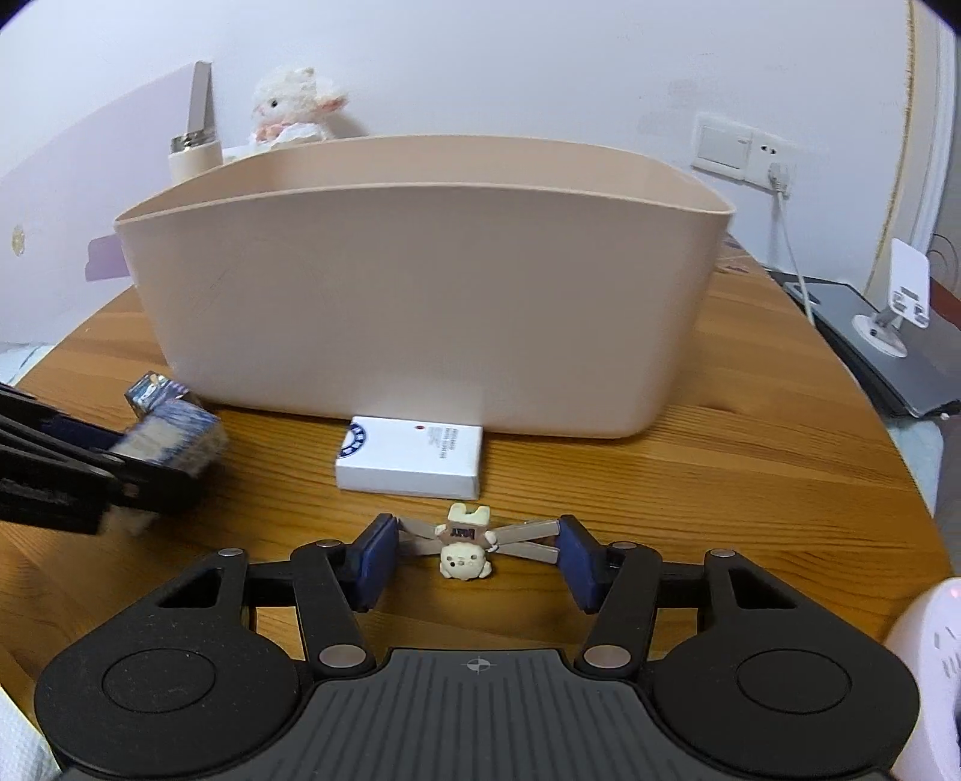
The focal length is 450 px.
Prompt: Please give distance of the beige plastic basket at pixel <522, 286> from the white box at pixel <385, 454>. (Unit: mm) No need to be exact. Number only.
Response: 87

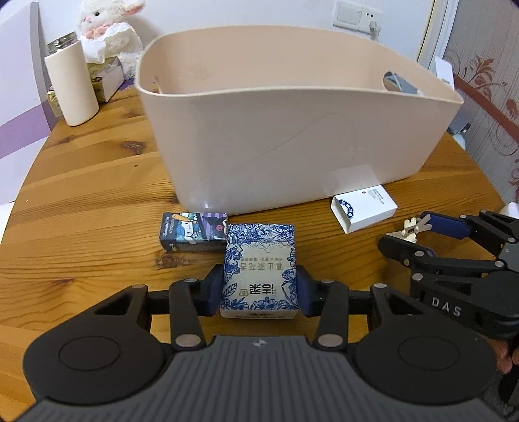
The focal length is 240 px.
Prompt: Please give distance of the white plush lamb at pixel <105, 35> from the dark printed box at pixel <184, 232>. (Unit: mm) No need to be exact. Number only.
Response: 444

